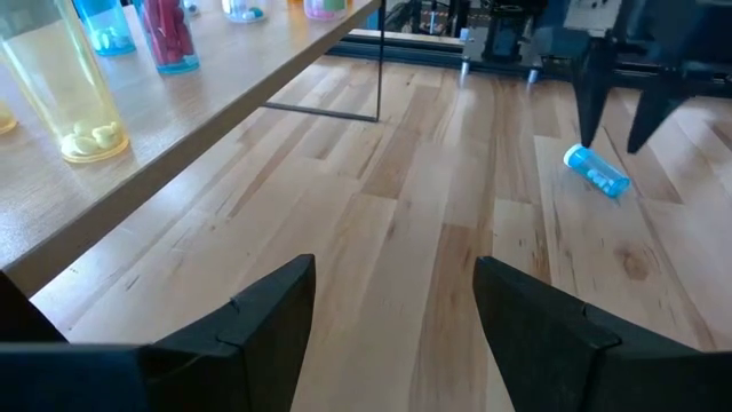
Less than 300 mm from the camera: is that where pixel [573, 116] is? Reply YES or NO. -> NO
Could you figure out which of pixel [241, 90] and pixel [677, 302] is farther away? Answer in a sentence. -> Pixel [677, 302] is further away.
pixel [70, 60] further than 70 mm from cam
Reply YES or NO. -> YES
So how far is pixel [241, 90] from pixel [70, 60]? Tell me briefly. -> Roughly 76 mm in a straight line.
pixel [303, 386] further from lens than pixel [419, 269]
Reply YES or NO. -> NO
Between pixel [419, 269] and pixel [677, 302], how far is it? Answer in a sentence. -> They're about 188 mm apart.
Tell me how far into the scene pixel [184, 39] sits, measured from the camera. Tell me briefly. -> Somewhere near 200 mm.
Find the real distance, not the image one, between pixel [303, 386] and pixel [184, 39]. Tell me briefly. -> Looks like 208 mm.
